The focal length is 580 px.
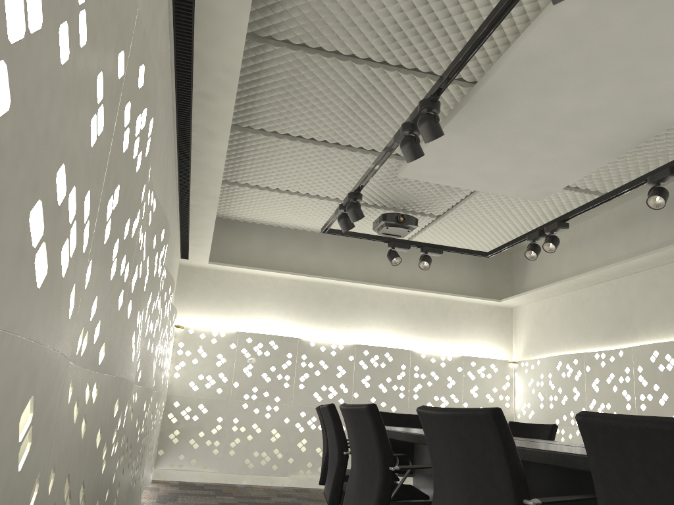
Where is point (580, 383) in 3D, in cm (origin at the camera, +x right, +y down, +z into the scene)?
(217, 117, 521)

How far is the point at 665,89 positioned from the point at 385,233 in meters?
2.84

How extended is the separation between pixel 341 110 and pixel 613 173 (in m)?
2.03

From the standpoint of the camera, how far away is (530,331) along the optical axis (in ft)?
20.4

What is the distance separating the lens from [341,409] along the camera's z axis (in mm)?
2374

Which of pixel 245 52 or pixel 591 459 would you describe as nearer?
pixel 591 459

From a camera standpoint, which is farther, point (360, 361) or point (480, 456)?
point (360, 361)

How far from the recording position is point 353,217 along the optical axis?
3.66 metres

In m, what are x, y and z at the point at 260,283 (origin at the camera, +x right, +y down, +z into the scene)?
(-0.79, 0.31, 6.01)

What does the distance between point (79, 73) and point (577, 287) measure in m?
5.38

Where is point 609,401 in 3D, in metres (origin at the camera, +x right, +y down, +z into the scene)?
(2.25, 1.23, 4.81)

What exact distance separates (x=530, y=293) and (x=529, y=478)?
3927 millimetres

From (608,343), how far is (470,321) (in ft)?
5.53

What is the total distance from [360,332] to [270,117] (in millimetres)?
3033

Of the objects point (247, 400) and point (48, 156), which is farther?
point (247, 400)

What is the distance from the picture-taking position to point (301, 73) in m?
3.23

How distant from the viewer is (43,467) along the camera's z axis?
0.83m

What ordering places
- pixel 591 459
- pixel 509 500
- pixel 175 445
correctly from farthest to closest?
pixel 175 445 → pixel 509 500 → pixel 591 459

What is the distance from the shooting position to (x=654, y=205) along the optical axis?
10.1ft

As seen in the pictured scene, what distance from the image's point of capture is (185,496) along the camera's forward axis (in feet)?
15.0

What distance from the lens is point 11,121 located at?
507 mm

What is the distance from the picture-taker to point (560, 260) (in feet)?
19.3

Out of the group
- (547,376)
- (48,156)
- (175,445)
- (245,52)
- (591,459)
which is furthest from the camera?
(547,376)
